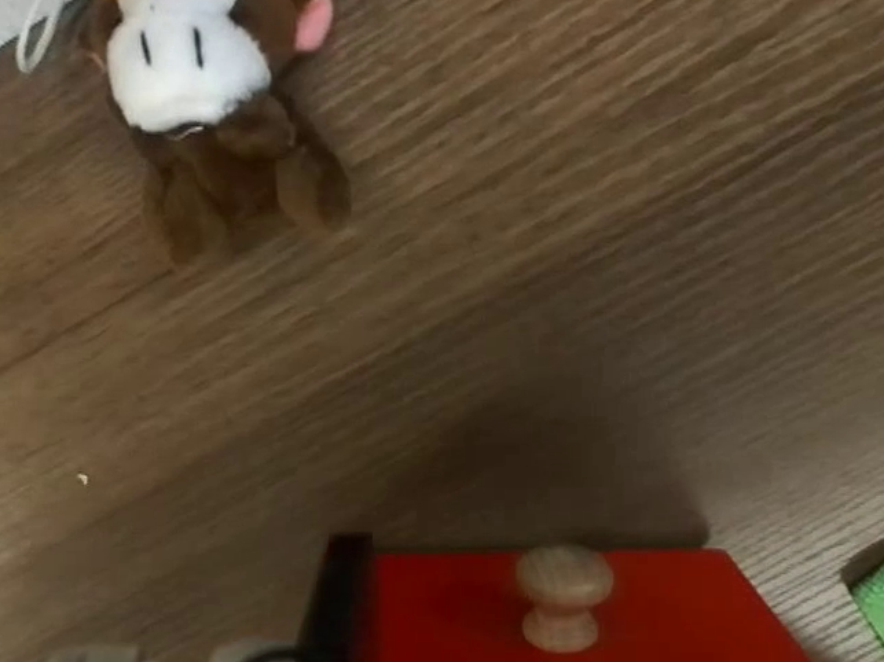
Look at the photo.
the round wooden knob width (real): 1.9 centimeters
